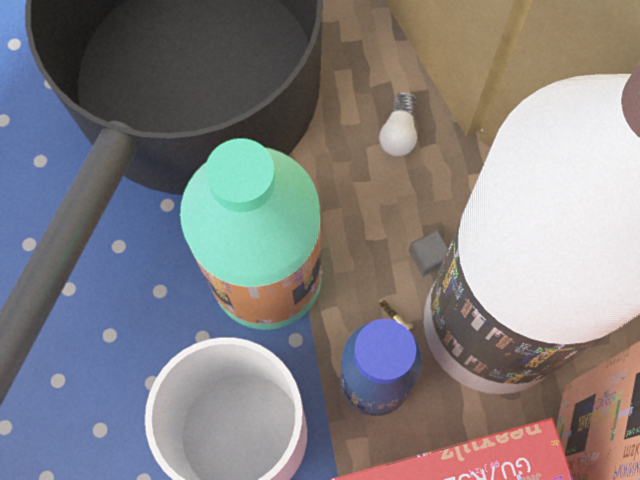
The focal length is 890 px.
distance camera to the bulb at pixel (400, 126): 55.8cm
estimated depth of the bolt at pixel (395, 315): 53.8cm
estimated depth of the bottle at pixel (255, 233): 41.2cm
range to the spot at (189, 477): 46.5cm
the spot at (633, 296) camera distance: 30.7cm
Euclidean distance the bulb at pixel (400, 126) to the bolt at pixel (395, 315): 11.9cm
